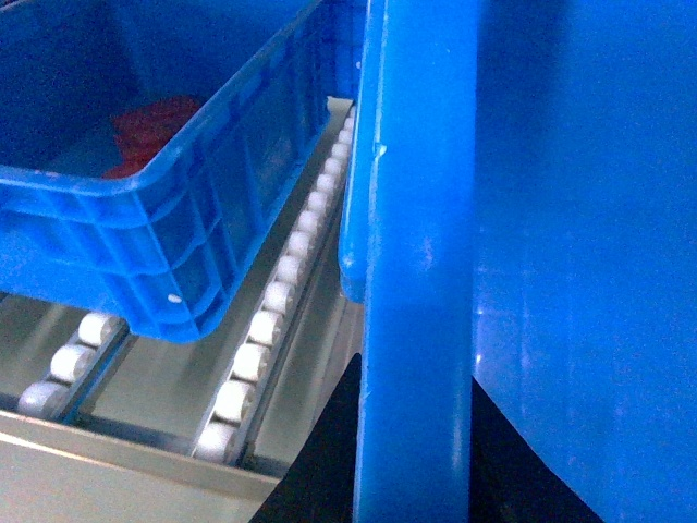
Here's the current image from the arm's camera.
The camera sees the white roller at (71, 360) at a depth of 37.0 cm.
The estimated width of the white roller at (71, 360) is 2.8 cm.
